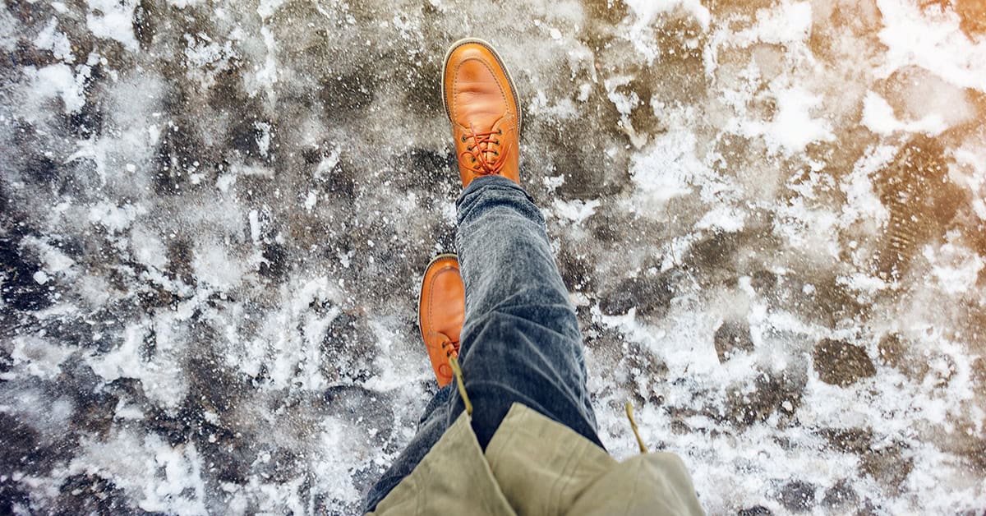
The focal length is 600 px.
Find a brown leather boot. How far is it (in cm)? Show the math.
Pixel: (481, 111)
Edges: (467, 38), (495, 173)
Size in pixels = √((495 - 467)² + (173 - 38)²) = 138 px
Real size ≈ 20.0 cm
Distance = focal length · real size / size in pixels = 600 · 20.0 / 138 = 87.0 cm
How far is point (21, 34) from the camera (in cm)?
84.3
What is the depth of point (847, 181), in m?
0.882
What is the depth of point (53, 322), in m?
0.858
